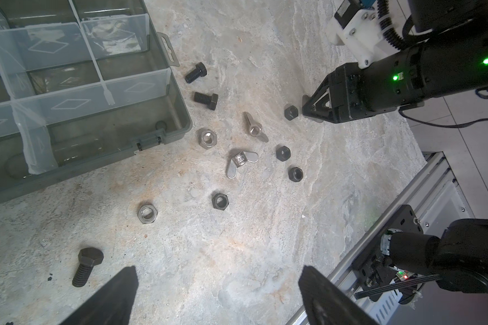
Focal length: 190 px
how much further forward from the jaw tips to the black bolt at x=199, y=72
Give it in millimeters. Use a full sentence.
Along the tool axis, the black bolt at x=199, y=72 sits beyond the tool tip by 248 mm.
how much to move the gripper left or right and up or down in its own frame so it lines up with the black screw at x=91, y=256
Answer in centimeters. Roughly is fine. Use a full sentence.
Aligning the claw with the black screw at x=91, y=256 in the end effector's frame takes 13 cm to the left and 8 cm down.
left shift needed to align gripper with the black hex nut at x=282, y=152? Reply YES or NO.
NO
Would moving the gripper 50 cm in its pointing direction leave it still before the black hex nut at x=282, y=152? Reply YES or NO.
NO
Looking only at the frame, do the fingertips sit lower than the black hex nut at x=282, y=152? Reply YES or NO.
YES.
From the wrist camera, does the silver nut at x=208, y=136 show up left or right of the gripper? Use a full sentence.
Relative to the gripper, the silver nut at x=208, y=136 is on the left.
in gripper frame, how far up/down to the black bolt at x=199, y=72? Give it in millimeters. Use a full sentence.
In the end effector's frame, the vertical correction needed to align with the black bolt at x=199, y=72 is 82 mm up.
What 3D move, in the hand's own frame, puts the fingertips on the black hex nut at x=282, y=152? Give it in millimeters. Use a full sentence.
Measured from the fingertips in the tool frame, the black hex nut at x=282, y=152 lies 109 mm to the right, 31 mm down and 226 mm forward.
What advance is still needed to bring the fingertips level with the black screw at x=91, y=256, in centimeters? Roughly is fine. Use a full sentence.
In the pointing direction, the distance still to close between the jaws and the black screw at x=91, y=256 is 8 cm.
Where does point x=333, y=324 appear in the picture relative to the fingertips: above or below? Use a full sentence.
In the picture, point x=333, y=324 is below the fingertips.
